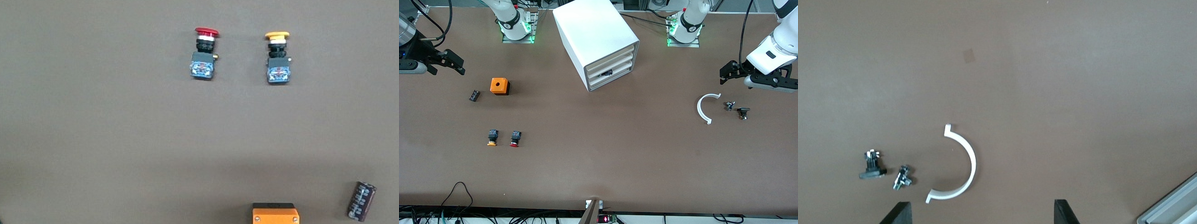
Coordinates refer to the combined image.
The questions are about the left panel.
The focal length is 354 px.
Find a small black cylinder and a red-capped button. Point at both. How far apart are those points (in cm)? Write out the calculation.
Small black cylinder: at (362, 201), depth ~ 57.8 cm
Red-capped button: at (205, 53), depth ~ 55.7 cm
Offset across the image ~ 35.1 cm
Depth offset = 57.8 - 55.7 = 2.1 cm
Total distance = sqrt(offset across the image**2 + depth offset**2) = sqrt(35.1**2 + 2.1**2) = 35.2 cm
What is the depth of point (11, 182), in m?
0.609
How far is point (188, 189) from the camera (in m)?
0.606
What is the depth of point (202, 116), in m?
0.595
